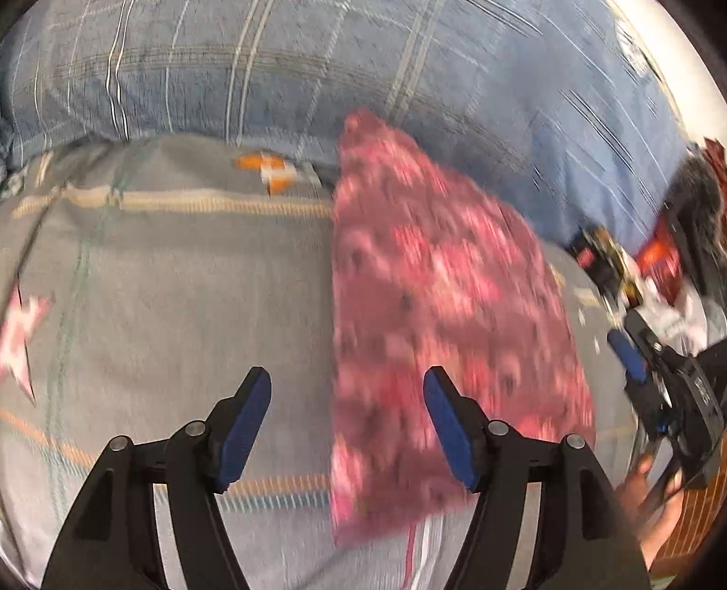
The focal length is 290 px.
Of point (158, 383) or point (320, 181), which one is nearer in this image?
point (158, 383)

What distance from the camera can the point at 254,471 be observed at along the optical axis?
12.2 cm

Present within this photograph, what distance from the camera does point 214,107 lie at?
208mm

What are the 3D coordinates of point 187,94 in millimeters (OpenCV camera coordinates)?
(-168, -198, 188)

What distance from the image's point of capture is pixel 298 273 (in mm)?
199

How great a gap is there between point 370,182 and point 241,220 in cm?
10.4

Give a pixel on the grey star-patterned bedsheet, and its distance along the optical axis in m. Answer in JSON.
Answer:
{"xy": [175, 290], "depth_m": 0.160}

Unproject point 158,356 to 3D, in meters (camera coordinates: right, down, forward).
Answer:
(-0.122, 0.037, 0.136)

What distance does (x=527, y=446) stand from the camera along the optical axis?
66 millimetres

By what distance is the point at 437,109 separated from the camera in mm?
247

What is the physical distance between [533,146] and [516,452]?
1.174ft

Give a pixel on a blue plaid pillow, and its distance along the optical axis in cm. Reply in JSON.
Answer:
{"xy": [315, 63], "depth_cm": 19.9}

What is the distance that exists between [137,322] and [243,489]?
0.120m

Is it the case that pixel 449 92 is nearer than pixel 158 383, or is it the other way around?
pixel 158 383

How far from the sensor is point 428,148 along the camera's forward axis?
281mm

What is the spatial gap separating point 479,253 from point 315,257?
129mm

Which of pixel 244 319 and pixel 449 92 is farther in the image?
pixel 449 92

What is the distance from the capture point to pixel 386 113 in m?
0.247

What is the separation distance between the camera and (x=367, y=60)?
0.204 metres
